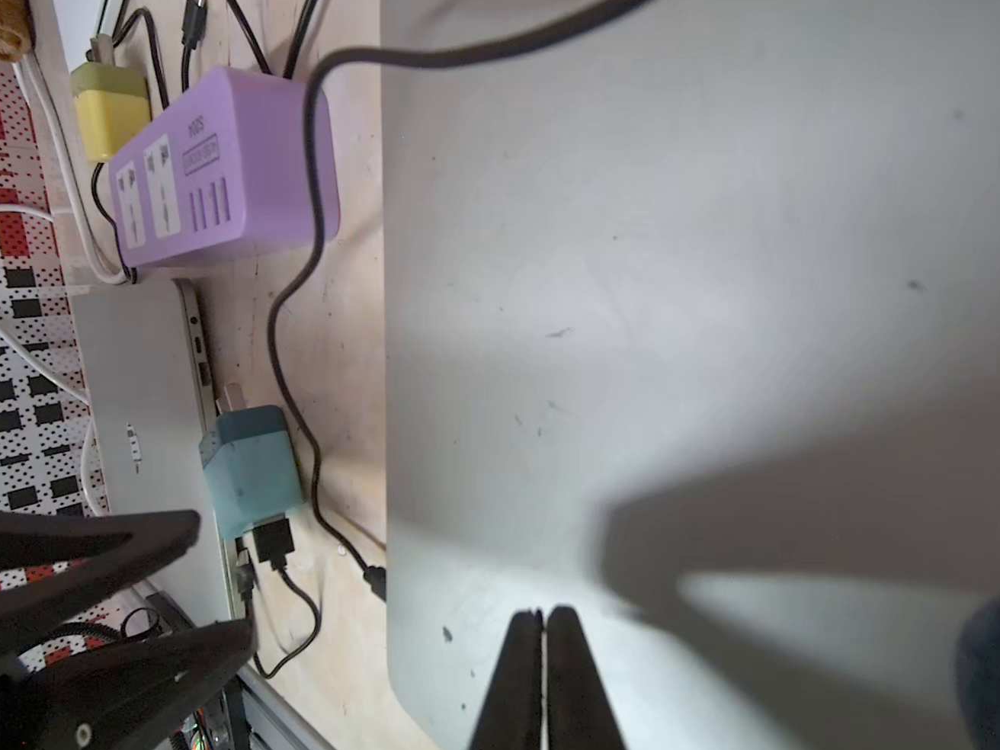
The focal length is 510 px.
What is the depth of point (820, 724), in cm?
8.5
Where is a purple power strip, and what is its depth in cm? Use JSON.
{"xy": [209, 190], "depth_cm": 17.4}
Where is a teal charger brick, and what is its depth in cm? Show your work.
Position in the image: (251, 469)
Edge pixels: (236, 410), (263, 522)
Size in the image = sqrt((263 - 236)^2 + (522 - 410)^2) = 115 px
Actual size ≈ 4.7 cm
Distance from the camera = focal length * actual size / size in the image = 510 * 4.7 / 115 = 20.8 cm
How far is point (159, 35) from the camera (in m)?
0.265
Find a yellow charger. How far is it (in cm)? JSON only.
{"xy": [108, 88], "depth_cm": 27.5}
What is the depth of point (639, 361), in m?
0.096
